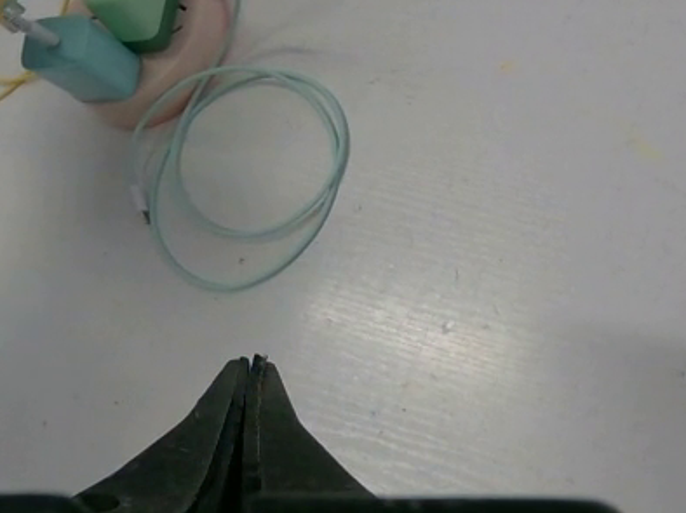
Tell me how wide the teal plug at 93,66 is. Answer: 0.053 meters.
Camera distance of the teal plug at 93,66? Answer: 0.338 meters.
